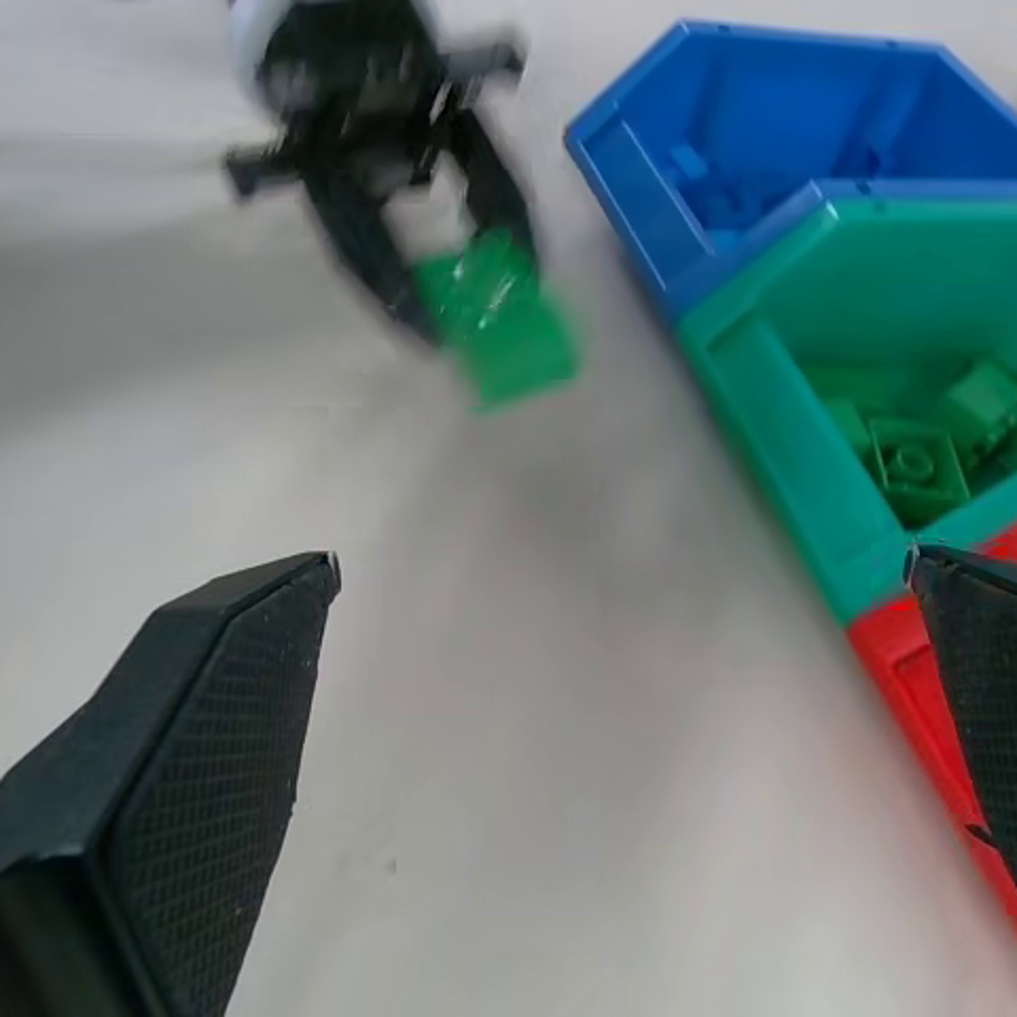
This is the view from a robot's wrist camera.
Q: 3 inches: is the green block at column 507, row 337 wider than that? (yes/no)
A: No.
